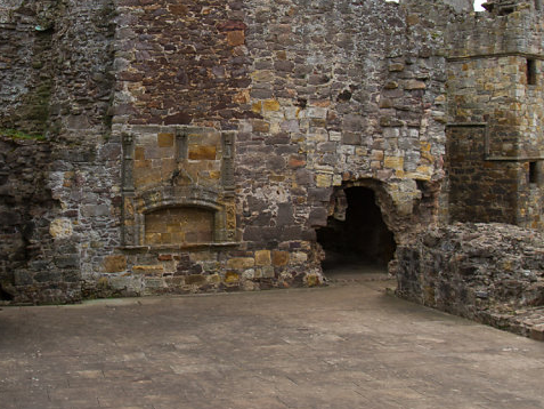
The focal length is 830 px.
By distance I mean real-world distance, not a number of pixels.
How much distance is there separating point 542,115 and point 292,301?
448 inches

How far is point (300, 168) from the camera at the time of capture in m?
14.4

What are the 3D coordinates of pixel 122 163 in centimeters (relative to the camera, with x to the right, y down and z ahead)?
(-240, -65, 1317)

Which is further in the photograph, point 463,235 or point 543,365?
point 463,235

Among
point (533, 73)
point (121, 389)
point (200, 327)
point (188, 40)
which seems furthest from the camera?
point (533, 73)

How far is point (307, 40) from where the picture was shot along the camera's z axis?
14507mm

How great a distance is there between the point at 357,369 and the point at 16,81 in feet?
29.9

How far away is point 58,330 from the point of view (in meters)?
10.4

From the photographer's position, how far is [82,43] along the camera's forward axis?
13730 mm

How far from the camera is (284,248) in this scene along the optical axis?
46.9ft

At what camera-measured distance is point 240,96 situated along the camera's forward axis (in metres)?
14.0

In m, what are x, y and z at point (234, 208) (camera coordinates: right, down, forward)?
(-0.63, 0.06, 13.86)

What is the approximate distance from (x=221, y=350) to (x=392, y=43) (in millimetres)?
7940

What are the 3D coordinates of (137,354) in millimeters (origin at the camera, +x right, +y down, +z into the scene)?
(-1462, 1620, 9005)

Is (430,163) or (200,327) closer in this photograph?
(200,327)

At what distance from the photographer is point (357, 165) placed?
14989 millimetres

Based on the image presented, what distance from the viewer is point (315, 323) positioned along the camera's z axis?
10951 millimetres

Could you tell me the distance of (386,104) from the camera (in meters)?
15.2

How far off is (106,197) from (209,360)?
5121 mm

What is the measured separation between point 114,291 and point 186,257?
1.30 meters

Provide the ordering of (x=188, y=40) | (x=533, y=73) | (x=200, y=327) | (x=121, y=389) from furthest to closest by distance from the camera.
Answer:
(x=533, y=73) > (x=188, y=40) > (x=200, y=327) > (x=121, y=389)

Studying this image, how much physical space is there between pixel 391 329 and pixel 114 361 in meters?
3.66
